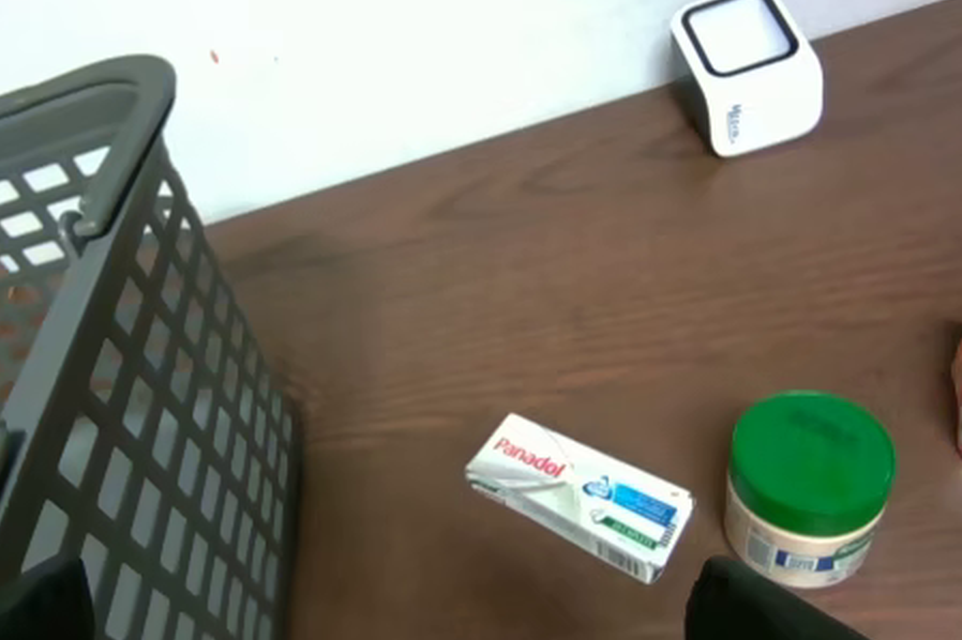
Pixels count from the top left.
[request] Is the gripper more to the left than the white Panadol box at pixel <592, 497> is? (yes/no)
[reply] yes
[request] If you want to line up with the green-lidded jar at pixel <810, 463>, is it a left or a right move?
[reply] right
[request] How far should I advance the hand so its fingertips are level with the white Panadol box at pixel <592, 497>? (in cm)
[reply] 24.0
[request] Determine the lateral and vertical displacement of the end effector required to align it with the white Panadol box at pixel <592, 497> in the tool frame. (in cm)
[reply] right by 11.2, down by 17.3
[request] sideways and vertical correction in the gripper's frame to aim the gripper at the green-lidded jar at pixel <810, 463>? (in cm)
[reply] right by 18.7, down by 11.0
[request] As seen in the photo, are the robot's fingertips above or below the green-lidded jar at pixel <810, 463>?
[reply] below
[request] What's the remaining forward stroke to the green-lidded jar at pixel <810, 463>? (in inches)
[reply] 7.2
